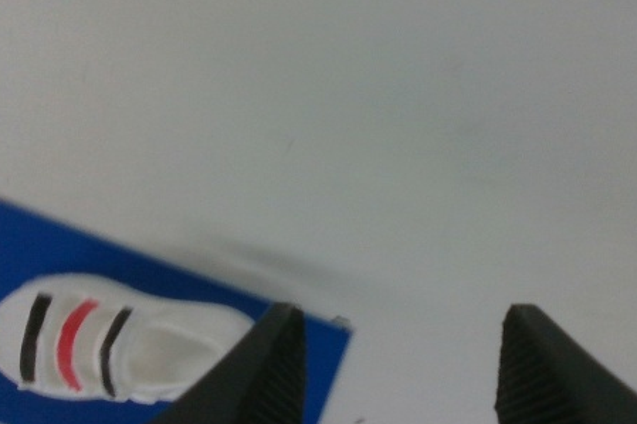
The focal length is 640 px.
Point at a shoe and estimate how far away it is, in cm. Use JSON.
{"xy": [91, 341], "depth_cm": 28.1}
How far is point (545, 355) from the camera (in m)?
0.094
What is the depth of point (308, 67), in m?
0.365
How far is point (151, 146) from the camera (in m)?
0.346
